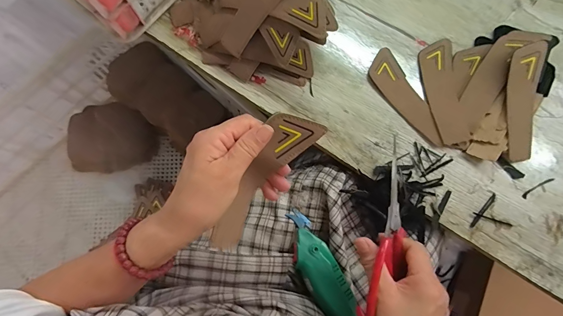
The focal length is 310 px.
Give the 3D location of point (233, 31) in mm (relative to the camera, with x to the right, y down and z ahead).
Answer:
(-65, -171, 422)

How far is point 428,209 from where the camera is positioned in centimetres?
41.3

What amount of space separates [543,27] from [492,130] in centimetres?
20.5

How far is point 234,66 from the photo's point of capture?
1.468 ft

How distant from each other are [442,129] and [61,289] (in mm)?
467

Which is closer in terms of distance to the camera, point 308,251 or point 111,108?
point 308,251

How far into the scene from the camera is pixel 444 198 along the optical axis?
41.6 centimetres

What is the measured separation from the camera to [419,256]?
305 millimetres

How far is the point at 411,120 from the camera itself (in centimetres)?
44.2

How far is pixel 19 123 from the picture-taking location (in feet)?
2.178

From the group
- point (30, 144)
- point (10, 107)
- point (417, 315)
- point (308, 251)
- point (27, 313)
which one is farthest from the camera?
point (30, 144)

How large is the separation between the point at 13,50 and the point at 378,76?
146.7 cm

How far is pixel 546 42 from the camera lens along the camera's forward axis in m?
0.415

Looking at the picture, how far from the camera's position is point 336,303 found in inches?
15.06

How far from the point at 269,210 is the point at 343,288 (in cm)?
13.7

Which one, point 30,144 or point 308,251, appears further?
point 30,144

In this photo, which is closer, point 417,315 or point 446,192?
point 417,315

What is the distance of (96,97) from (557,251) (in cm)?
94.9

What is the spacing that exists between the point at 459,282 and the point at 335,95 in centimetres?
71.8

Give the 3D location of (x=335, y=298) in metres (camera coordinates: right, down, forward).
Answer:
(0.067, 0.172, 0.383)

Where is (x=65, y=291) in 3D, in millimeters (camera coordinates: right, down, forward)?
(-181, 112, 262)

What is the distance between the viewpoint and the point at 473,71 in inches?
17.51

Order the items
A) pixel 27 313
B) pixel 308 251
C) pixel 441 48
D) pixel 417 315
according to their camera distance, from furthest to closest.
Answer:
1. pixel 441 48
2. pixel 308 251
3. pixel 417 315
4. pixel 27 313
